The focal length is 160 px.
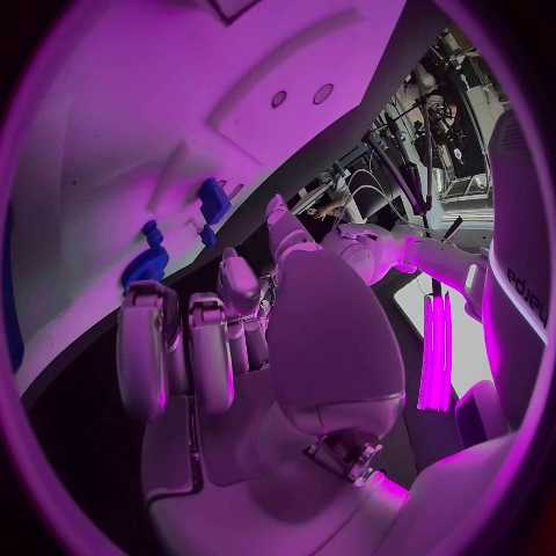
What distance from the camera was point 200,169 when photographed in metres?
0.09

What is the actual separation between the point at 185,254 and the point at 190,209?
136 millimetres

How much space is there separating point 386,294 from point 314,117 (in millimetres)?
2685

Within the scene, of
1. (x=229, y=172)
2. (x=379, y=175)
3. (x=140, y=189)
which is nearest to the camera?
(x=140, y=189)

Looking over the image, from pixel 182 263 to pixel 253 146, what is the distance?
0.22 m

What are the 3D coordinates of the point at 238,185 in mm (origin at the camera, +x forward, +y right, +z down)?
(158, -39, -82)

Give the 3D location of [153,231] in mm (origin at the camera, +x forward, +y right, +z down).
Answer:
(103, -98, -31)

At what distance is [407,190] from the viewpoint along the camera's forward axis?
42.4 cm

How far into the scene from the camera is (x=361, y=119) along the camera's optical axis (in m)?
0.23

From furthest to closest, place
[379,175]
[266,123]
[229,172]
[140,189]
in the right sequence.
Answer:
[379,175]
[229,172]
[266,123]
[140,189]

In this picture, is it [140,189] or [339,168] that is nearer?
[140,189]

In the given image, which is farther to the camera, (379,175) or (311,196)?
(311,196)

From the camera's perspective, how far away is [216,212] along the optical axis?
10.7 cm

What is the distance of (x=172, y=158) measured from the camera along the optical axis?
72 millimetres

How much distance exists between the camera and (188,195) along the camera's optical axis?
0.10 m

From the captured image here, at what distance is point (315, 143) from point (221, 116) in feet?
0.66

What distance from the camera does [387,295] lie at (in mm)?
2087

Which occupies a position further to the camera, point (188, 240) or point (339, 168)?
point (339, 168)

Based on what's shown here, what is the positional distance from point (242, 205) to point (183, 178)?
6.97 inches

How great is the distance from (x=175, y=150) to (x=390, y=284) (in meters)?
2.90

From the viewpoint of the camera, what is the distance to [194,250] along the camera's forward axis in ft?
0.85

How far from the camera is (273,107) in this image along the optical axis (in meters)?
0.08

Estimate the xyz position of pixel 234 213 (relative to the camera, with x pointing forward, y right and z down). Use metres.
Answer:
(0.260, -0.069, -0.091)
